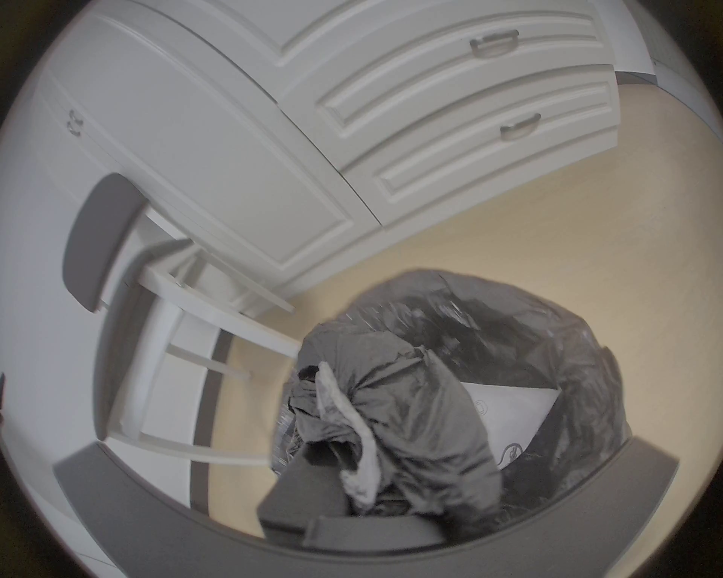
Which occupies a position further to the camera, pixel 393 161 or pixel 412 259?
pixel 412 259

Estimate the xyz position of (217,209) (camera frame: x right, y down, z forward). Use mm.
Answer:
(-380, -210, 419)

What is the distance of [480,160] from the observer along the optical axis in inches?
13.41

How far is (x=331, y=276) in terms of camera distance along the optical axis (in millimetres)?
668

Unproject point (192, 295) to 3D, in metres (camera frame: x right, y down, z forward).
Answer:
(-0.219, 0.008, 0.205)

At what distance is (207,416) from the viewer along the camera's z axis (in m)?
0.668

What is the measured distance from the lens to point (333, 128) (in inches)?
11.69

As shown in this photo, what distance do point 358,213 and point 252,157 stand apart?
274mm

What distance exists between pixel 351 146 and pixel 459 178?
0.252 metres

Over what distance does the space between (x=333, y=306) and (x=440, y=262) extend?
1.067ft

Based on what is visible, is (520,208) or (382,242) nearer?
(520,208)

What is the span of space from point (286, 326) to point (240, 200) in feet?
1.474

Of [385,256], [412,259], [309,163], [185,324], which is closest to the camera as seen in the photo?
[309,163]

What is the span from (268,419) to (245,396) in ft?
0.681

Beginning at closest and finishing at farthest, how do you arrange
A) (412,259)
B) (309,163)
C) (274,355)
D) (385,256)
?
(309,163)
(412,259)
(385,256)
(274,355)

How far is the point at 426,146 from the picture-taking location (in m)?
0.330

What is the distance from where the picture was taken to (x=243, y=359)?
2.532ft

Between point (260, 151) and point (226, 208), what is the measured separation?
0.610 ft

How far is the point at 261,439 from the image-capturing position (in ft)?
1.529

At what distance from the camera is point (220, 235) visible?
487 millimetres

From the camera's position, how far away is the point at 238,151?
0.314 meters

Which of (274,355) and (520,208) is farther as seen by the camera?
(274,355)

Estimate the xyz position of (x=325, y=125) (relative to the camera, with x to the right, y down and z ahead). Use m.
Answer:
(-0.065, -0.303, 0.291)
